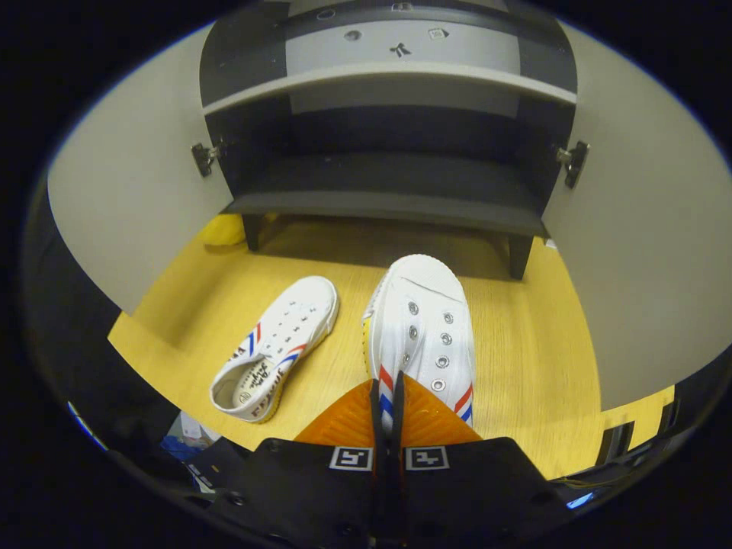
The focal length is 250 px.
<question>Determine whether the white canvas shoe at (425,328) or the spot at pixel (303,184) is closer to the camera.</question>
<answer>The white canvas shoe at (425,328) is closer to the camera.</answer>
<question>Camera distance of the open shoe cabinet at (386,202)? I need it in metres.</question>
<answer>0.286 metres.</answer>
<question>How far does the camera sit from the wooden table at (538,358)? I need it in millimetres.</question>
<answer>That's 236 millimetres.</answer>
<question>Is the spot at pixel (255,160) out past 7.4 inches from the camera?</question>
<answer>Yes</answer>
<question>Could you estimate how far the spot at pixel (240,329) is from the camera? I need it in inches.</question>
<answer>11.5 inches or so.</answer>
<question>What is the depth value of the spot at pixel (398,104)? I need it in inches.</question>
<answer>Its depth is about 13.3 inches.</answer>
